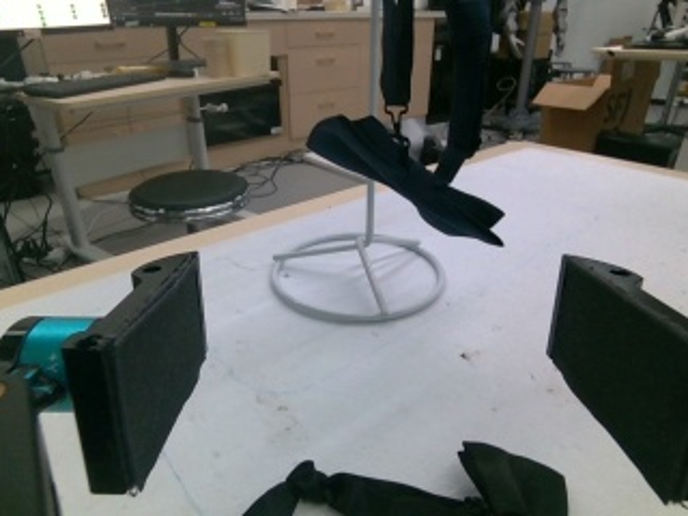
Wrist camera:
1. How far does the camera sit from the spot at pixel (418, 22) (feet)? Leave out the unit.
10.8
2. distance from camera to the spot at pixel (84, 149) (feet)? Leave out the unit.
5.4
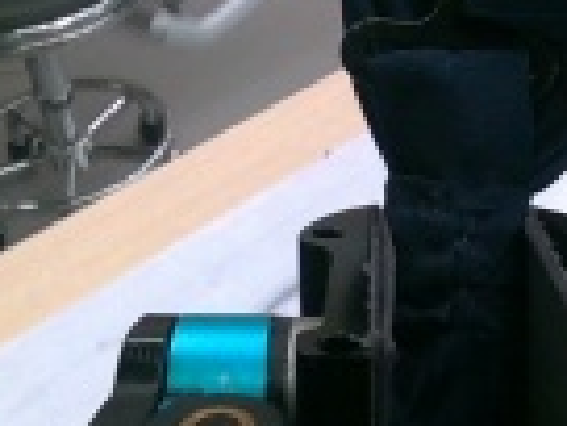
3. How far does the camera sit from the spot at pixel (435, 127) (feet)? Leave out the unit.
0.3
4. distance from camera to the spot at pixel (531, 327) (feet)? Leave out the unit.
0.3
